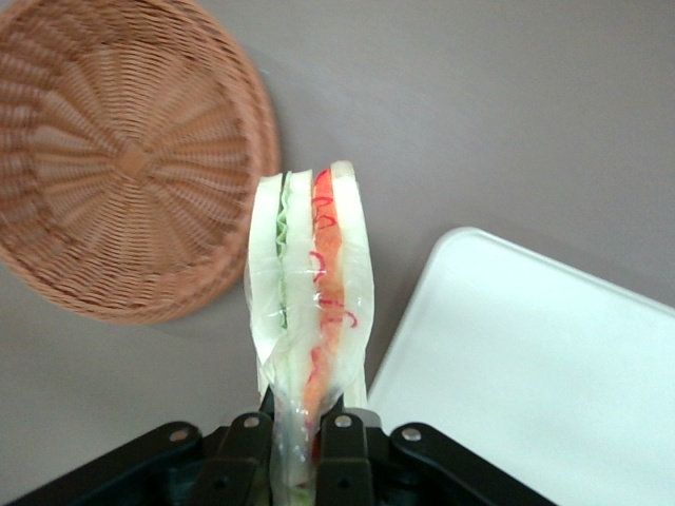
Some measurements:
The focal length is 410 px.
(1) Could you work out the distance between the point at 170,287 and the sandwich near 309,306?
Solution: 0.291 metres
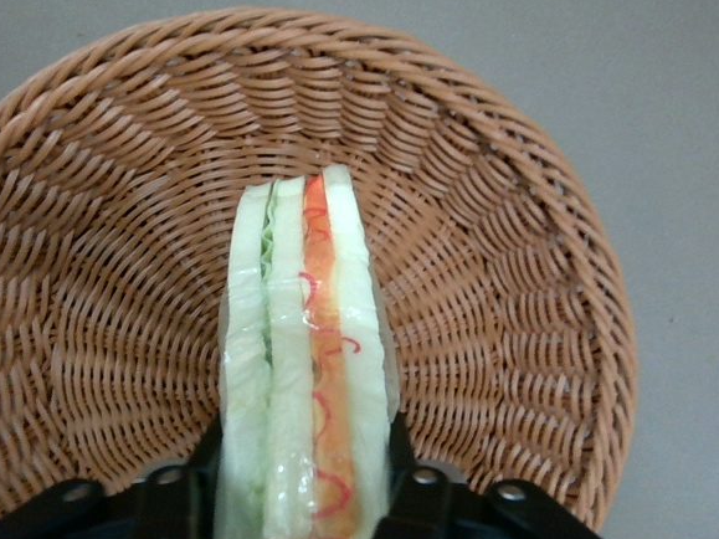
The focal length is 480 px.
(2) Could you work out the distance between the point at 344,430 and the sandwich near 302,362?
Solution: 0.023 metres
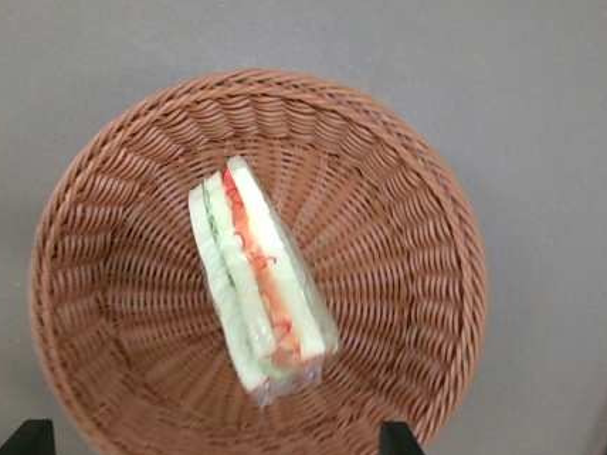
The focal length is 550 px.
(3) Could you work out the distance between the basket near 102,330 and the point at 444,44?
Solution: 0.313 metres
